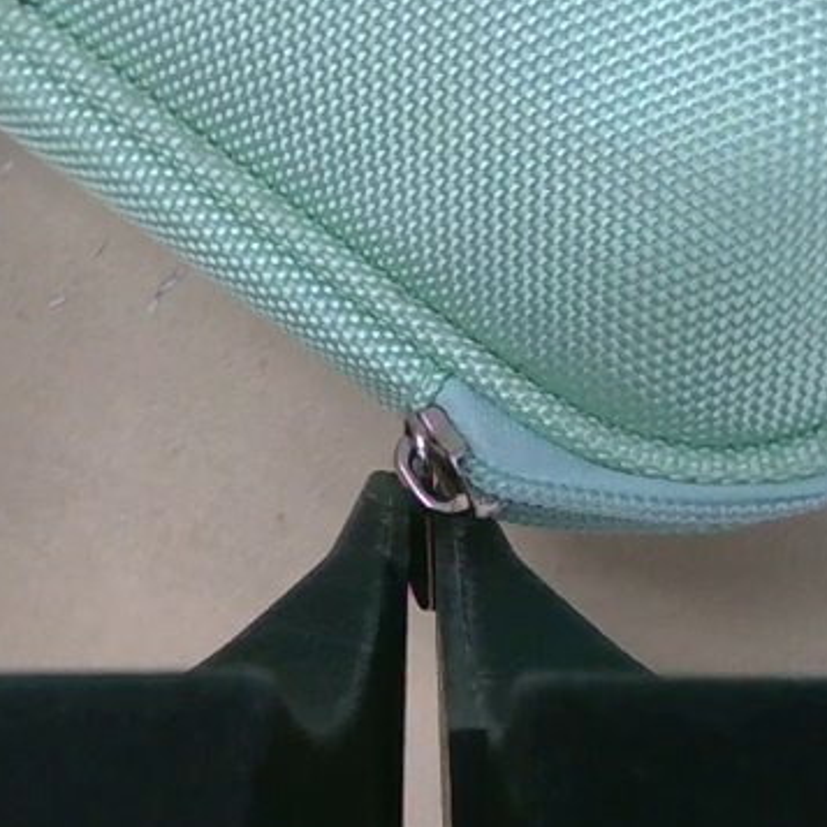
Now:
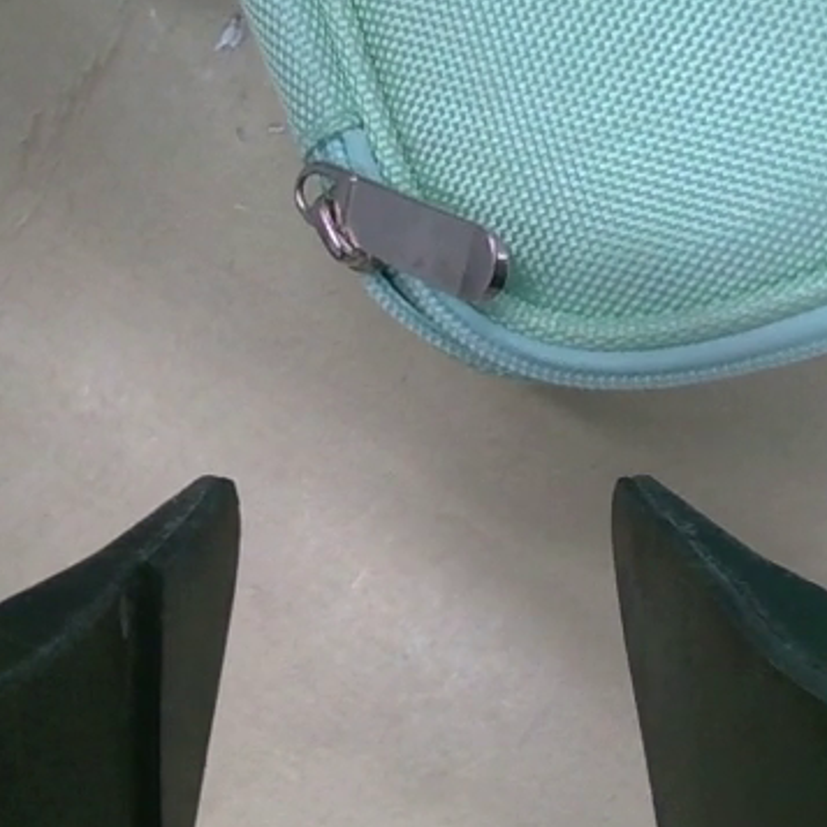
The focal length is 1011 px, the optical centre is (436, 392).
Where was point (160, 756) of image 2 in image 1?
on the gripper
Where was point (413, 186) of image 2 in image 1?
moved
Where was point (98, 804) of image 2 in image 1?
on the gripper
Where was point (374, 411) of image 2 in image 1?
[262, 562]
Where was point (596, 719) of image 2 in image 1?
hidden
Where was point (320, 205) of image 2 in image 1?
moved
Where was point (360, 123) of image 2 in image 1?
moved
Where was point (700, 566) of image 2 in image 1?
on the gripper
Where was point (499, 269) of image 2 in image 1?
moved
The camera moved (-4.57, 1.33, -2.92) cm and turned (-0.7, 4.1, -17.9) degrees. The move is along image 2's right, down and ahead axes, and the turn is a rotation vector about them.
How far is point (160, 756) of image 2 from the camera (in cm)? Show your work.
In image 1: it moves with the camera, so can't triangulate
Estimated depth: about 10.7 cm
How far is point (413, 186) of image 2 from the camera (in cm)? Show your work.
In image 1: it moved, so can't triangulate
Estimated depth: about 14.5 cm
